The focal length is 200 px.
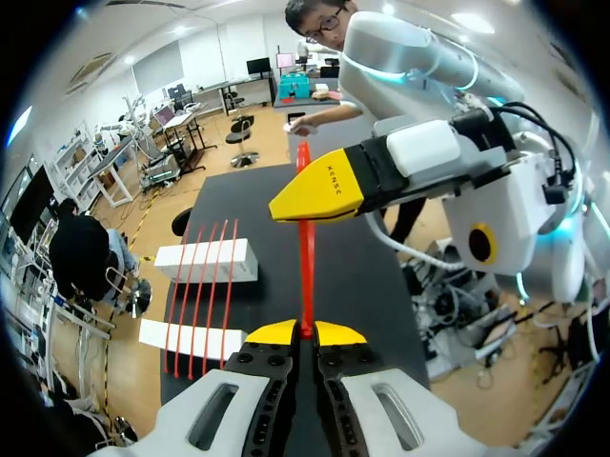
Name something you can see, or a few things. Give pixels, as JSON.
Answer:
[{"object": "thin red tape", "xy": [305, 258]}]

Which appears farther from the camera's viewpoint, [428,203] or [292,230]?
[428,203]

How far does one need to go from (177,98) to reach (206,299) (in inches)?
209.32

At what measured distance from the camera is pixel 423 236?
152.2cm

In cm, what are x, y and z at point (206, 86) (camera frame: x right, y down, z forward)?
(-255.5, -370.2, 347.9)

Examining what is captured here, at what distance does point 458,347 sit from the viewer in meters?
0.81

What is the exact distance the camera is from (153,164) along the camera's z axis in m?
2.00

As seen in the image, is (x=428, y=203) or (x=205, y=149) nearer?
(x=428, y=203)

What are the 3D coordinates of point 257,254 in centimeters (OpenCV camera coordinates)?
(-15.0, 5.6, 57.1)

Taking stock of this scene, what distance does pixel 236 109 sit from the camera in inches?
149.87

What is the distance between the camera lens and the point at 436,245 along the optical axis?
1086 mm

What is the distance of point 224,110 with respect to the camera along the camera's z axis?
12.315 ft

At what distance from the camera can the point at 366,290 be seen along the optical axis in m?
0.49

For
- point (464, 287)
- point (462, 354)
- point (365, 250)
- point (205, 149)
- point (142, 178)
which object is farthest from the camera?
point (205, 149)

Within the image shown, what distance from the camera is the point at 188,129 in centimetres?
233.0

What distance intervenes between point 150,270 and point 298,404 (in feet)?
6.03

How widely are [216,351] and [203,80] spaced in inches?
220.63

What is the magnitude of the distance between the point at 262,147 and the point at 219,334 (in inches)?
105.80
